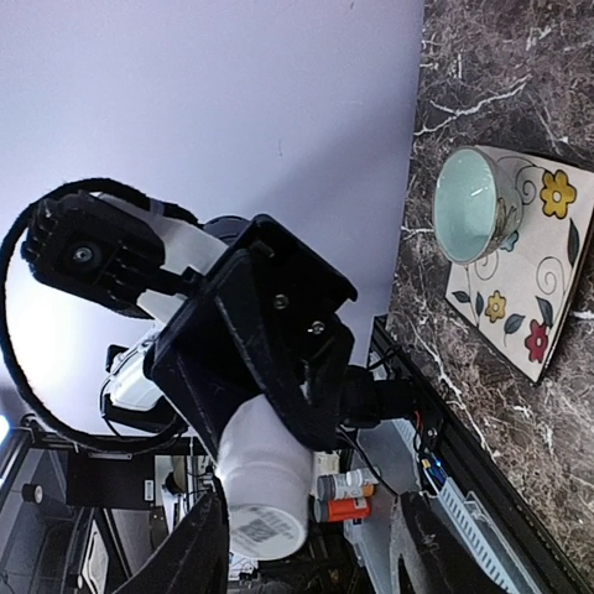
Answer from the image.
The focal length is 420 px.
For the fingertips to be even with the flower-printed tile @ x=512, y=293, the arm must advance 0.311 m.
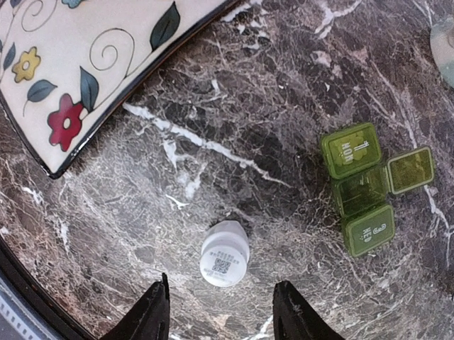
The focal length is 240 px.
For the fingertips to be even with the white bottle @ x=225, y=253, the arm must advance 0.029 m.
